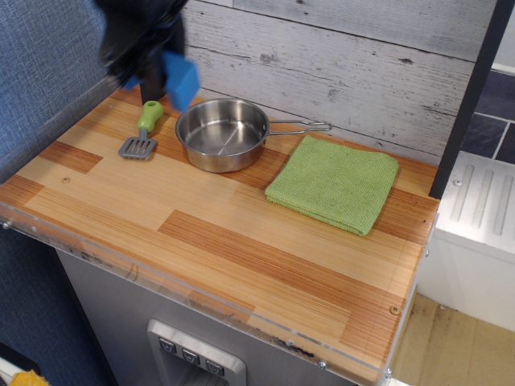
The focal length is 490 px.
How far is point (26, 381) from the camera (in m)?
0.25
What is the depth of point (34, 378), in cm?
25.1
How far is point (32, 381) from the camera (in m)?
0.25
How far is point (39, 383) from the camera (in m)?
0.25
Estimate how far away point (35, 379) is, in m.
0.25
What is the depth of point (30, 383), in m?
0.25
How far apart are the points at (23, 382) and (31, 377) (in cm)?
0.4
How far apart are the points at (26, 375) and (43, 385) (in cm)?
1.1
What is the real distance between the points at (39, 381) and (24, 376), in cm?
0.9
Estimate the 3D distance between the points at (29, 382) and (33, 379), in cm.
0.2
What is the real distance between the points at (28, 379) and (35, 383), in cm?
0.5
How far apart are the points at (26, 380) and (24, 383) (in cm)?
0.1
